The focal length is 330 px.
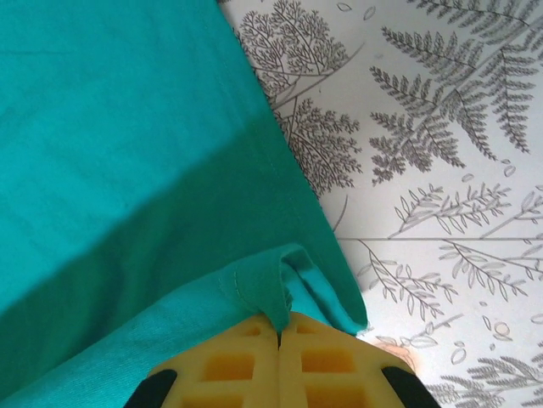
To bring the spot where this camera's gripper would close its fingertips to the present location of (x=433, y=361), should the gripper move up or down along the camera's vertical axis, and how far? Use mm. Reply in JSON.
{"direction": "down", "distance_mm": 42}

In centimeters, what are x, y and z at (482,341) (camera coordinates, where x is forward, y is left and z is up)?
(15.4, -9.8, -6.5)

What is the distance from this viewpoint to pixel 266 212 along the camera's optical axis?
171 mm

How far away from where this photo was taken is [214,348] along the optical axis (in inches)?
2.82

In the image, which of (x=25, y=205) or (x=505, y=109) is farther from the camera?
(x=25, y=205)

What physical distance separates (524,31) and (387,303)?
0.134 m

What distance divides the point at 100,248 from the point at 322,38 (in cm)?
16.9

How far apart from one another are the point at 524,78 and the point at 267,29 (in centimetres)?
11.8

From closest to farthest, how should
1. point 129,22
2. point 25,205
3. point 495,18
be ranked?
point 495,18 < point 129,22 < point 25,205

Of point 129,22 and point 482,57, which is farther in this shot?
point 129,22

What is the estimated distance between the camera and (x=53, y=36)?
19.3 centimetres

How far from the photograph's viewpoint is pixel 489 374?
0.155 m

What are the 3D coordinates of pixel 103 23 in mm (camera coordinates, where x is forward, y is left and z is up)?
(184, 95, 101)

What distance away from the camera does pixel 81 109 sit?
0.190m

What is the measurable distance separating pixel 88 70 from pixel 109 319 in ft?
0.477

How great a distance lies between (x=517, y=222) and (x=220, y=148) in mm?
145

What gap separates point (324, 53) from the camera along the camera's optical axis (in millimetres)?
159

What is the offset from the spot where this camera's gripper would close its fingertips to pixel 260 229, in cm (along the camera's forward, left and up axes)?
(7.9, 0.8, 2.2)

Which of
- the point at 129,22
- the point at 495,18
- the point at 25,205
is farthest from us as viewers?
the point at 25,205

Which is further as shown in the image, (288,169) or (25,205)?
(25,205)

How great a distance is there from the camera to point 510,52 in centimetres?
14.0

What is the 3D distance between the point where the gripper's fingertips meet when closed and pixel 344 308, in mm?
78

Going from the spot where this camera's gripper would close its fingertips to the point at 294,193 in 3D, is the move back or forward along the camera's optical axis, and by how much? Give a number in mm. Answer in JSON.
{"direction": "forward", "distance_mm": 74}

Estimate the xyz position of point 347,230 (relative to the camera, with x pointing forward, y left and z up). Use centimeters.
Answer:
(16.5, -3.6, -1.3)

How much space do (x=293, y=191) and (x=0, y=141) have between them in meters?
0.187

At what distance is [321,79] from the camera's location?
0.161 meters

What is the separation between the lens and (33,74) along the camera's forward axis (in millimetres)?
198
